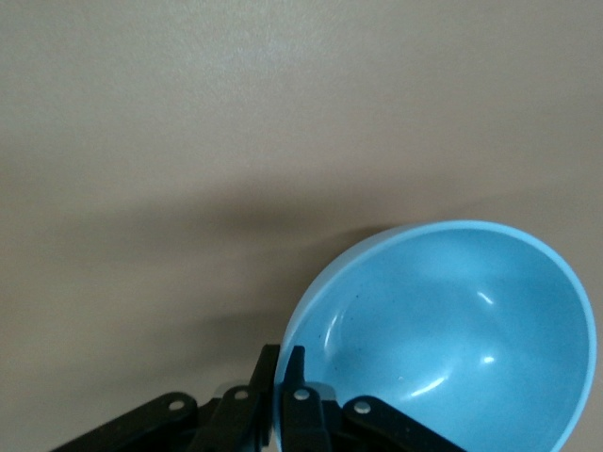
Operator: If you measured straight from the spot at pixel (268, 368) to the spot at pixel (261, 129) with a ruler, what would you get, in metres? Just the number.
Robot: 0.110
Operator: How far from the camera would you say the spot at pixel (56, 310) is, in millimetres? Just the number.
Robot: 195
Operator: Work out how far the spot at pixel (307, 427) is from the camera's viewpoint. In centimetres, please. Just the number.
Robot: 9.4
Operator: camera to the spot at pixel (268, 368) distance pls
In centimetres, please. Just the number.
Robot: 14.0
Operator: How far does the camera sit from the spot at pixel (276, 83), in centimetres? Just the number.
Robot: 17.3
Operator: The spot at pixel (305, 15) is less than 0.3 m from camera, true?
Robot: Yes
